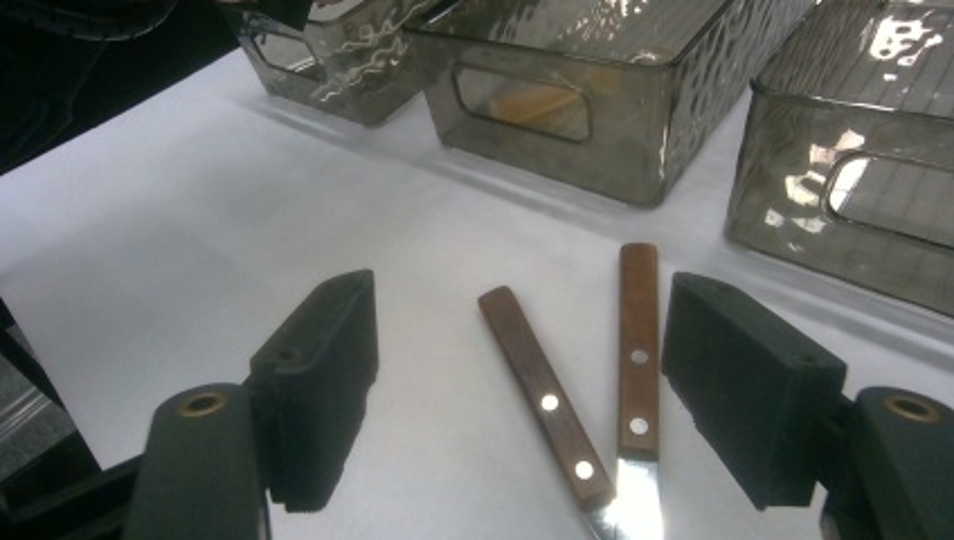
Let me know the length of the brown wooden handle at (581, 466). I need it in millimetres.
94 millimetres.

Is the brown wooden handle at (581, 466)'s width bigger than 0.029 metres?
No.

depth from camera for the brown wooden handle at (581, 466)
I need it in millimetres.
162 millimetres.

